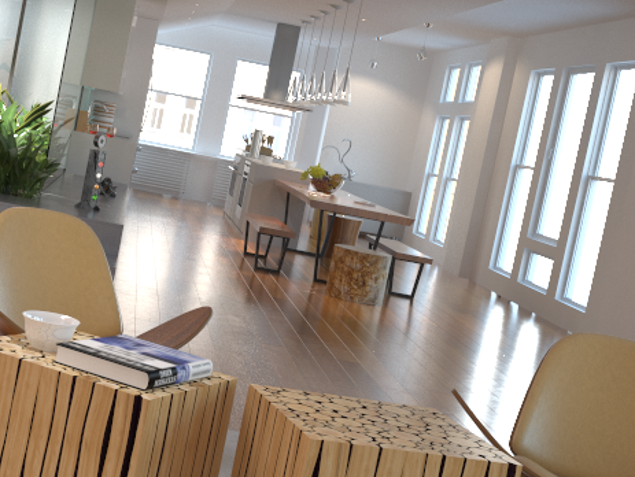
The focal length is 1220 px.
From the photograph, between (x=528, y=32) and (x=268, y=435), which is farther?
(x=528, y=32)

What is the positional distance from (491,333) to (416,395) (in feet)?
10.5

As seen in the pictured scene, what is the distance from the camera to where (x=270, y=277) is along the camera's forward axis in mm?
10120

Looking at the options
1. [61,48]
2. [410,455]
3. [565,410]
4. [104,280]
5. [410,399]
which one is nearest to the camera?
[410,455]

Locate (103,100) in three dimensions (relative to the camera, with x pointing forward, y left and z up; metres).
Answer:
(14.80, 2.63, 1.70)

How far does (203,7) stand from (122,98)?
1.87m

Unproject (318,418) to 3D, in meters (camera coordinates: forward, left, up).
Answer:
(3.00, 0.00, -0.44)

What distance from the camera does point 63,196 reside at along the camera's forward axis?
9480 mm

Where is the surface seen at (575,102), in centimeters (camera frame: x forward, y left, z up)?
(1176, -241, 129)

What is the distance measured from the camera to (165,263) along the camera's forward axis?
31.5 feet

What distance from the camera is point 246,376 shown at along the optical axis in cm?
591

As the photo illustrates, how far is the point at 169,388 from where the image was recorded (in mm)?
2973

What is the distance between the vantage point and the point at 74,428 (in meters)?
2.89

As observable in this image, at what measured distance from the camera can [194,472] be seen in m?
3.14

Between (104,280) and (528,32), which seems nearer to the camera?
(104,280)

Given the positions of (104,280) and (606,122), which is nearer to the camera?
(104,280)

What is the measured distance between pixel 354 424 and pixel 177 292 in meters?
5.26

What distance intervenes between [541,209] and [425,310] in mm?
2550

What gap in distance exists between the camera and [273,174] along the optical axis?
12.9 m

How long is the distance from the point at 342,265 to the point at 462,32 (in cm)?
528

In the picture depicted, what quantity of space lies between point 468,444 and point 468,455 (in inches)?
4.7

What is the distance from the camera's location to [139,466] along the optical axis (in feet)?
9.31

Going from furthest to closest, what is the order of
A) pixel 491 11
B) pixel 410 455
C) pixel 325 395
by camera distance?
pixel 491 11 > pixel 325 395 > pixel 410 455
